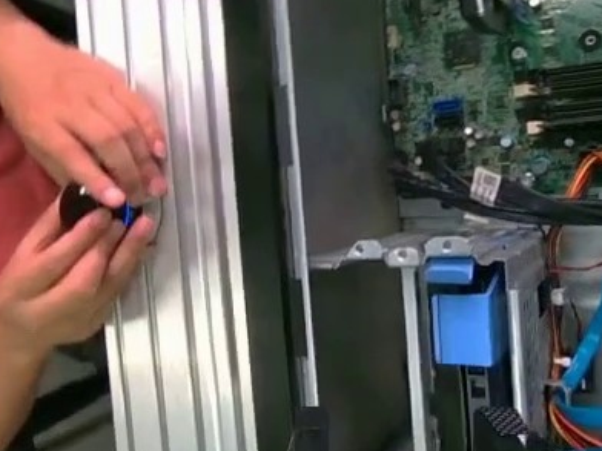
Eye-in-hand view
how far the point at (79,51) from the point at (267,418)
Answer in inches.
around 15.2 inches
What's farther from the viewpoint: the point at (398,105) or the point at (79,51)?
the point at (79,51)
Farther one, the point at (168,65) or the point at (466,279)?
the point at (168,65)
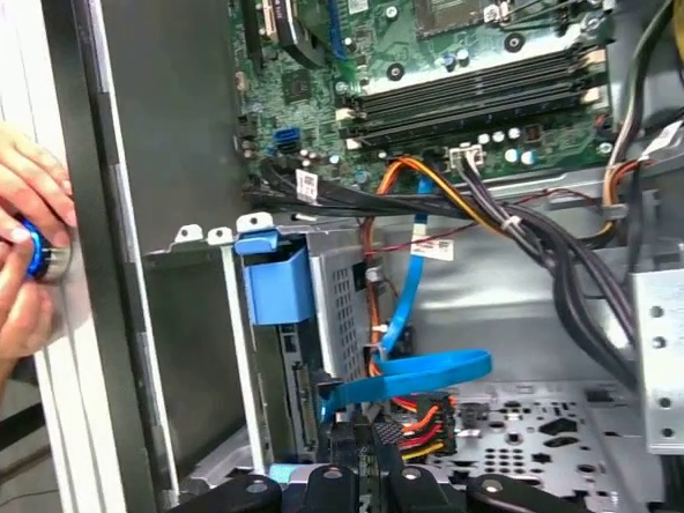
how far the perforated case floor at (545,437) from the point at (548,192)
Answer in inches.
around 5.8 inches
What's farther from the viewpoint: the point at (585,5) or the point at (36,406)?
the point at (36,406)
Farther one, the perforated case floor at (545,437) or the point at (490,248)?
the point at (490,248)
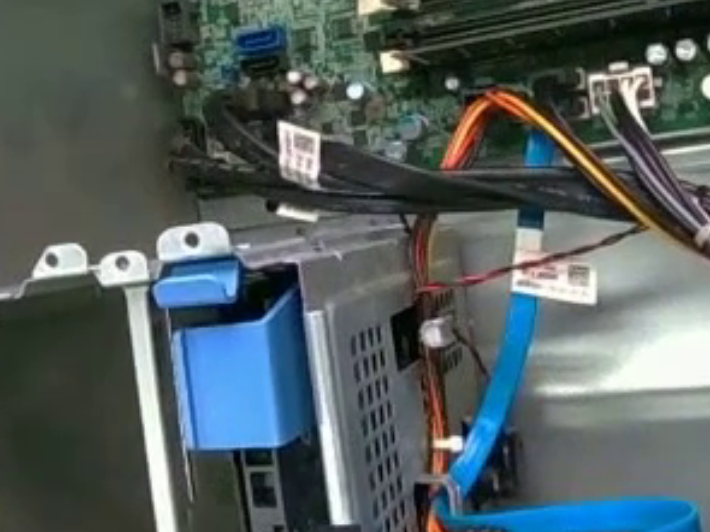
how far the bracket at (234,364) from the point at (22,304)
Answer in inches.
around 2.9 inches
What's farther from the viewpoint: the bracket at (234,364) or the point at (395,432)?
the point at (395,432)
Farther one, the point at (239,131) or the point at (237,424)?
the point at (239,131)
